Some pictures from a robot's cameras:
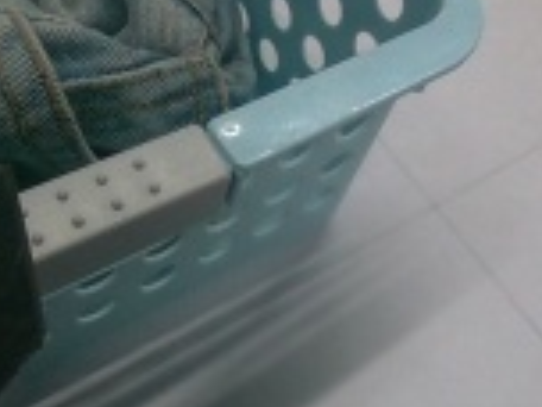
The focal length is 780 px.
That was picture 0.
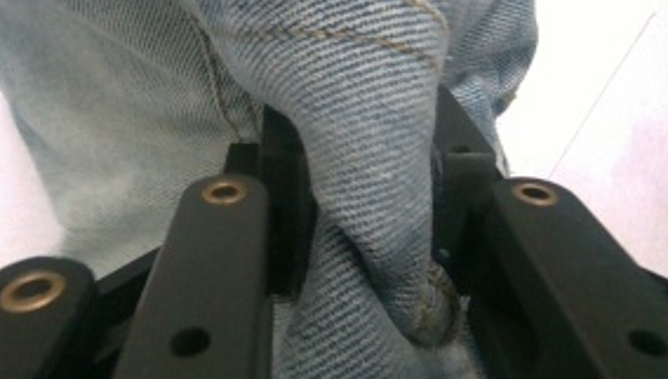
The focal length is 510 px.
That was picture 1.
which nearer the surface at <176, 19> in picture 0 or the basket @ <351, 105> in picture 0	the basket @ <351, 105> in picture 0
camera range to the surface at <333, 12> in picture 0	18.6 centimeters
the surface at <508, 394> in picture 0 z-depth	19.6 centimeters
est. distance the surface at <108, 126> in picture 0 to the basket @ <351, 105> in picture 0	5.5 centimeters
